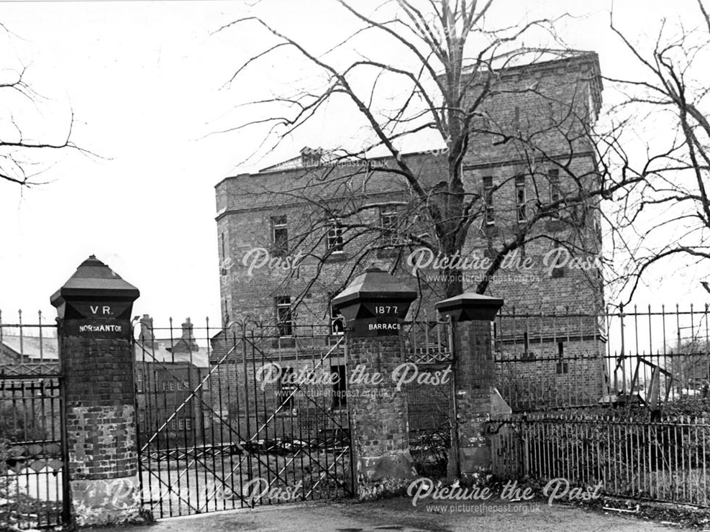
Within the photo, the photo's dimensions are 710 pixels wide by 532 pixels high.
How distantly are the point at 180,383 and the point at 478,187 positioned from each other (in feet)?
49.0

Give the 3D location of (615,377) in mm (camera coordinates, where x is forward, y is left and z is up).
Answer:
(13865, -4413, -1883)

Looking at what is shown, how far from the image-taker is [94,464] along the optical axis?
32.1 feet

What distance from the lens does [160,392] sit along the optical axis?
1052 centimetres

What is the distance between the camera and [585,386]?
68.4ft

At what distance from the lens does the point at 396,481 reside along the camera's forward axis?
11593 mm

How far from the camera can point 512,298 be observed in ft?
89.2

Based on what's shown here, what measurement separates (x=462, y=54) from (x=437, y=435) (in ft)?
24.9

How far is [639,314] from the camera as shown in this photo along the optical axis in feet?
43.7

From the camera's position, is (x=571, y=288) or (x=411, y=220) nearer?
(x=411, y=220)

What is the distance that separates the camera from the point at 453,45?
16483mm

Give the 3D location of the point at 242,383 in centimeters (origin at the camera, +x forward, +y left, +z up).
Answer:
(2278, 314, -327)

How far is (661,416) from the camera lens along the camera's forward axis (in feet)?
43.8

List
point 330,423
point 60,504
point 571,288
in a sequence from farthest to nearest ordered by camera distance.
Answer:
point 571,288 → point 330,423 → point 60,504

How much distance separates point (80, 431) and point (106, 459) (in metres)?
0.46

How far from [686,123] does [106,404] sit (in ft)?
34.3

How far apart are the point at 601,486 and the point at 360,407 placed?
3.40 metres

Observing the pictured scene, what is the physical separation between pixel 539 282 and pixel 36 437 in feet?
63.2

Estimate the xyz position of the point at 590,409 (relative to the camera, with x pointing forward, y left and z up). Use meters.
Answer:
(13.83, -3.99, -2.43)

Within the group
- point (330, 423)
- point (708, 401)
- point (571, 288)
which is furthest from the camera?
point (571, 288)

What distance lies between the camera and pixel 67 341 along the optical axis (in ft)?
32.5

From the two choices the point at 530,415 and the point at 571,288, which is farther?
the point at 571,288
